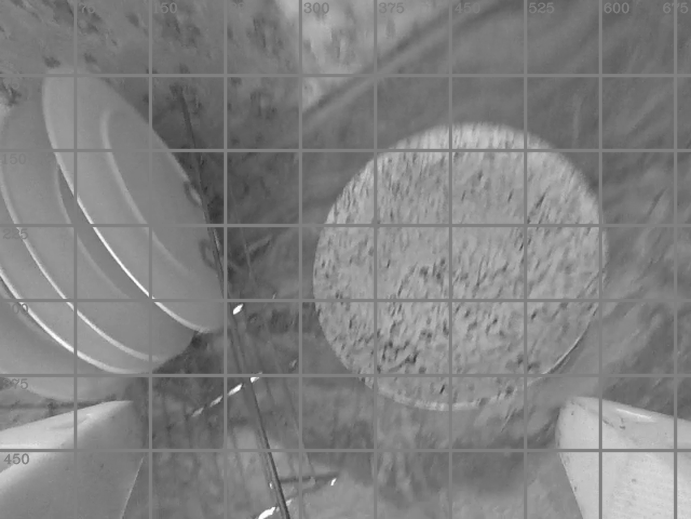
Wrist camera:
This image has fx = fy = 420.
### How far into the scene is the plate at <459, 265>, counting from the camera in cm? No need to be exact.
Approximately 36 cm.

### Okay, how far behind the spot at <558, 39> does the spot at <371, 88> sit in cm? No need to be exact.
The spot at <371, 88> is farther by 9 cm.

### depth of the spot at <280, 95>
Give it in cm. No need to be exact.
It's about 51 cm away.

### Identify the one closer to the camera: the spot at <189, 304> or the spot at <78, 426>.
That would be the spot at <78, 426>.

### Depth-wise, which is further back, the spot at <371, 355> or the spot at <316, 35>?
The spot at <316, 35> sits farther back.

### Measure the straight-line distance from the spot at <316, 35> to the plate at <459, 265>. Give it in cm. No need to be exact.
30 cm

